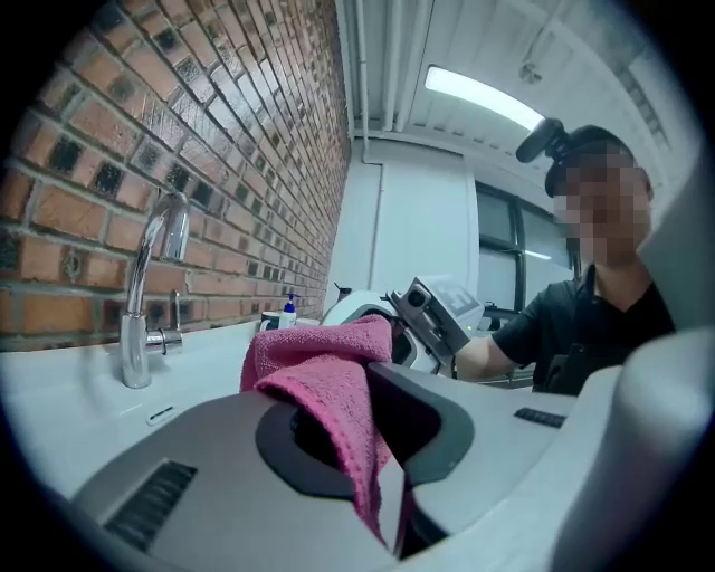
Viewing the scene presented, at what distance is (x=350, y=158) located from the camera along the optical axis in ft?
5.268

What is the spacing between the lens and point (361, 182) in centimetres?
164.8

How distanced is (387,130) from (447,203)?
1062 mm

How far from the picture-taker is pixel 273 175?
0.480 metres

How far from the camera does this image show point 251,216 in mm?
433

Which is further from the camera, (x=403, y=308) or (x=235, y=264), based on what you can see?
(x=235, y=264)

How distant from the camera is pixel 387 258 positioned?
5.101ft

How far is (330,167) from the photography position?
103.2 cm

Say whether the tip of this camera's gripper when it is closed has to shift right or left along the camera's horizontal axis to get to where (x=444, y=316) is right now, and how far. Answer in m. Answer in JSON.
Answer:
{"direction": "right", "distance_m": 0.082}

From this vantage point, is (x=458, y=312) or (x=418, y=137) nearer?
(x=458, y=312)

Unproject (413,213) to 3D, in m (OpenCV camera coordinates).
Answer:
(0.550, -0.719, 1.591)

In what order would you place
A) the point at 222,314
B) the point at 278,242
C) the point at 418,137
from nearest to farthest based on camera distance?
the point at 222,314 < the point at 278,242 < the point at 418,137

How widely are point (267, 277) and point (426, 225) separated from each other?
153.3 centimetres

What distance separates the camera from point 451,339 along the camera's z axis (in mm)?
163

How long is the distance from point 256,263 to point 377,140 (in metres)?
2.143

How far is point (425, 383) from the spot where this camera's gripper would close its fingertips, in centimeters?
4.4

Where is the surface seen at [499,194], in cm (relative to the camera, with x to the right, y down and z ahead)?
(206.7, -132.5, 188.2)

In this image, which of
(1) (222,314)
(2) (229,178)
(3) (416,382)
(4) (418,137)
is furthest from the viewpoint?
(4) (418,137)

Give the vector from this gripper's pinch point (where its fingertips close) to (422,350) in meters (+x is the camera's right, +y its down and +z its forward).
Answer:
(0.055, 0.012, 0.046)

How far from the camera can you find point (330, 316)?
5.25 inches

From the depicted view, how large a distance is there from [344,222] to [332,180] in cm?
49.1

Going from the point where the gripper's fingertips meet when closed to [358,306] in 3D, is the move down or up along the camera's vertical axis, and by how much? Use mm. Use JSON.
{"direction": "up", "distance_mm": 33}

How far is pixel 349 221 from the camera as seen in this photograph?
1.610 m

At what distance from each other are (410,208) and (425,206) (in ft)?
0.541

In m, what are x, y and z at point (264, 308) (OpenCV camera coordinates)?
(-0.358, 0.091, 0.580)

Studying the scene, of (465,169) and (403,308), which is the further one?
(465,169)

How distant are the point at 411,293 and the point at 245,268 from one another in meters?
0.488
